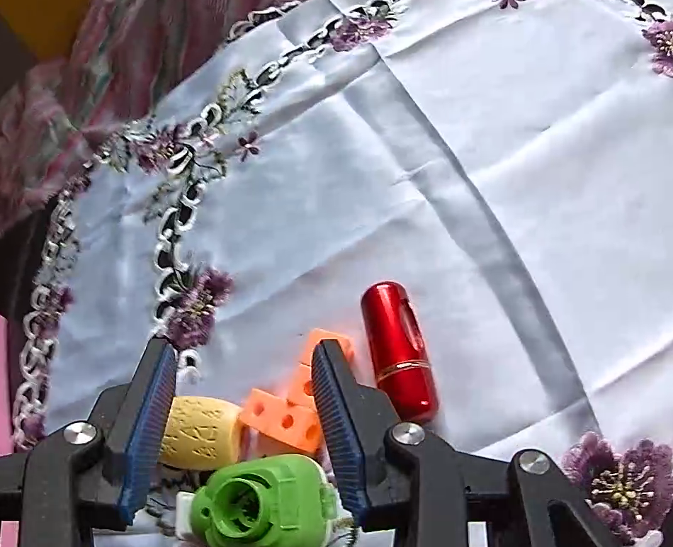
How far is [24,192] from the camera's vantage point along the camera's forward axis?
0.585 meters

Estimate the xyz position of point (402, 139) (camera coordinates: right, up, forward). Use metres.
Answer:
(0.048, 0.090, 0.287)

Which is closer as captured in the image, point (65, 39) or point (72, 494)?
point (72, 494)

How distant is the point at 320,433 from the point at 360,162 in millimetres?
181

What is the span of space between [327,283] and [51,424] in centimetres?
25.8

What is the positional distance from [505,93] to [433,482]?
27.0 cm

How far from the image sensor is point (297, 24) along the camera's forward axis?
1.350 feet

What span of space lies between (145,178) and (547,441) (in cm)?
40.9

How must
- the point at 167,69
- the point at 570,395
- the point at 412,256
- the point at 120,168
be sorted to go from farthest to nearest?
1. the point at 167,69
2. the point at 120,168
3. the point at 412,256
4. the point at 570,395

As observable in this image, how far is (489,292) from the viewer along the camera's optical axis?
0.216m

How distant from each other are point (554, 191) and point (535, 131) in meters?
0.047

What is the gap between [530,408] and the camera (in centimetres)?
17.9

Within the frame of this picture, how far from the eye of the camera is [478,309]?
0.214m

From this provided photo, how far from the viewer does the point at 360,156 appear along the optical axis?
0.297 metres

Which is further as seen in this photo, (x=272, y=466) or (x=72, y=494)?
(x=272, y=466)

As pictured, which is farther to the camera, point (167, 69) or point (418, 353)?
point (167, 69)

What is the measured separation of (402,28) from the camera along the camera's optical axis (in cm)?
34.2

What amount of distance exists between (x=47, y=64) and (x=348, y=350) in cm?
97.5

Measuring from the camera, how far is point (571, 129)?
233 millimetres

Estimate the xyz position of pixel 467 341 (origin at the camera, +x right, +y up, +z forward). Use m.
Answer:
(0.066, -0.034, 0.209)

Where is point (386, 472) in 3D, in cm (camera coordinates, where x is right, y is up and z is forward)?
(1.1, -3.8, 7.9)

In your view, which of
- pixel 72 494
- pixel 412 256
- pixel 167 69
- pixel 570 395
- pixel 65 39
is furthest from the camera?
pixel 65 39

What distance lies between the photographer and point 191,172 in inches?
14.76
